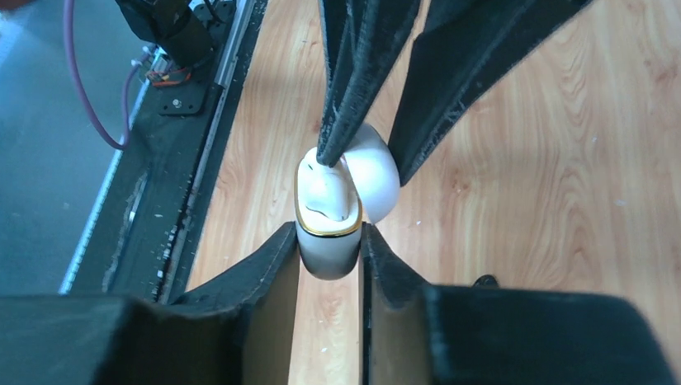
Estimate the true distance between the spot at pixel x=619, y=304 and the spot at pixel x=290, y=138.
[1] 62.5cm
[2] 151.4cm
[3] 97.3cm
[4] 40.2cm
4
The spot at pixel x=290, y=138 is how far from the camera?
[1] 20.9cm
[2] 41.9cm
2
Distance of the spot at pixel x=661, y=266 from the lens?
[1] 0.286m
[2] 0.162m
1
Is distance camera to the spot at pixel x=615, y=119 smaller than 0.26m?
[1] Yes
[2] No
2
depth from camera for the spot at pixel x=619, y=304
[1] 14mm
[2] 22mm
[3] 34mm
3
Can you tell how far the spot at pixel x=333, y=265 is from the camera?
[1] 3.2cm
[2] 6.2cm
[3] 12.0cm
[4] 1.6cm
3
